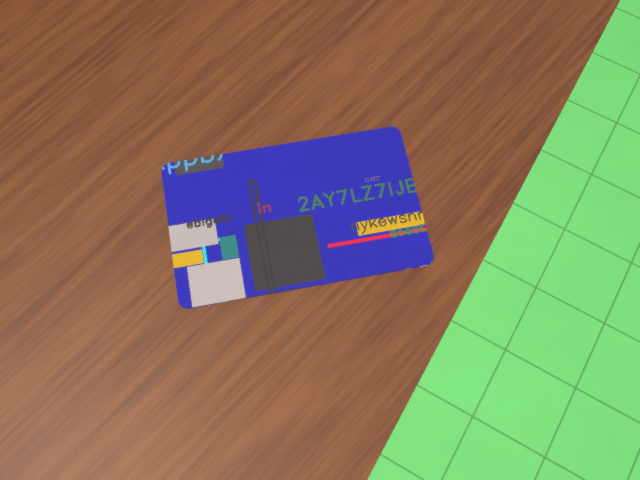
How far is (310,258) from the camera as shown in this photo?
0.247 m

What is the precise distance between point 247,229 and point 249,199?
0.011m

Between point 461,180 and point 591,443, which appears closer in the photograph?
point 591,443

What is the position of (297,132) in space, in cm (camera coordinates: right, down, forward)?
(-0.8, -3.9, 26.6)

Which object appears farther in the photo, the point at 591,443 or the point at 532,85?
the point at 532,85

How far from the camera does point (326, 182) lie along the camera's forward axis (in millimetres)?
257

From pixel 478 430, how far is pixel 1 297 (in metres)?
0.158

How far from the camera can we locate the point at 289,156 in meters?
0.261

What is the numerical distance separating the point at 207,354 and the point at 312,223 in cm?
5.6

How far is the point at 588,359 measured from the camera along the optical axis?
236 mm

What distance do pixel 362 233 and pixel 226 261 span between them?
4.7 cm

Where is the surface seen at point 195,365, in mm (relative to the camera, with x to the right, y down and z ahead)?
(-39, 40, 234)

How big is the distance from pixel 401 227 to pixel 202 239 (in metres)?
0.068

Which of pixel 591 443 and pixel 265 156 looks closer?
pixel 591 443

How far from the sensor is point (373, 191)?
0.256m

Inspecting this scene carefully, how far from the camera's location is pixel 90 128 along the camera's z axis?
0.869 ft

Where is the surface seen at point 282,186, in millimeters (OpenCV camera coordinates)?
(-13, -19, 256)

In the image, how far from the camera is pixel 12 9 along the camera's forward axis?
28.4 cm

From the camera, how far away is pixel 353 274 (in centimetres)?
24.5

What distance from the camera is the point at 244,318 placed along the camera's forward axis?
23.9 cm
